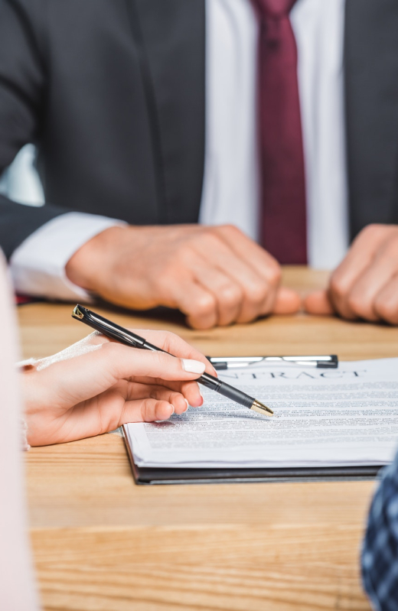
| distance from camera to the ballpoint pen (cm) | 62.2 |
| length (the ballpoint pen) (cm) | 15.1 |
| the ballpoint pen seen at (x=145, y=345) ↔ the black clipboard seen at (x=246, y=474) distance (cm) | 12.7 |
